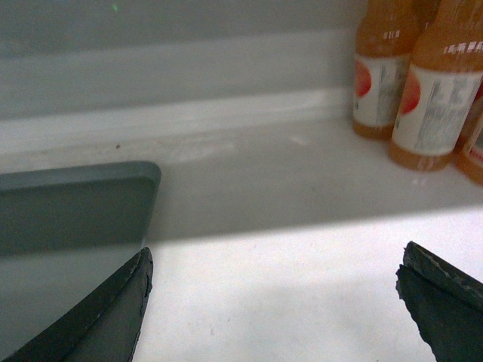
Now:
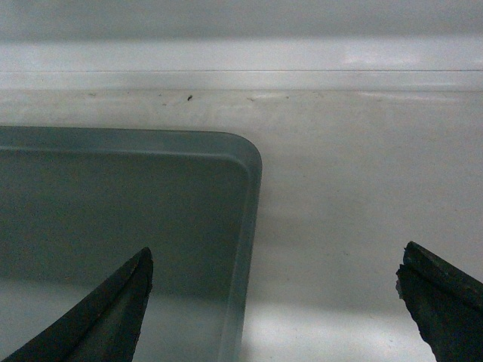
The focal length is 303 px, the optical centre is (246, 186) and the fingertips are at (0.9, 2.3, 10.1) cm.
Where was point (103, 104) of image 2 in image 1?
[52, 157]
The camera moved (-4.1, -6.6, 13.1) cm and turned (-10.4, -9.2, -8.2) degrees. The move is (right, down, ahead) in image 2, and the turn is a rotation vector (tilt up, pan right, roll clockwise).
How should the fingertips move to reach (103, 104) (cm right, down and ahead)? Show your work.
Match in image 1: (52, 157)
Lens distortion: small
Without the rotation = (52, 157) rotated by (10.4, 9.2, 8.2) degrees = (118, 82)
Disparity in y = 82 − 104 = -22 px
Pixels from centre = 82 − 186 = -104 px
Depth = (focal length × move down − pixels from centre × move ahead) / disparity = (303 × (-6.6) − (-104) × 13.1) / (-22) = (-1999.8 − (-1362.4)) / (-22) = -637.4 / (-22) = 29.0 cm
Right of the camera = (x − centre x) × depth / focal length = (103 − 246) × 29.0 / 303 = -13.7 cm
Down from the camera = (y − centre y) × depth / focal length = (104 − 186) × 29.0 / 303 = -7.8 cm
Offset = (right, down, depth) − fingertips = (-13.7, -7.8, 29.0) − (0.9, 2.3, 10.1) = (-14.6, -10.1, 18.9) cm
Between the fingers? no
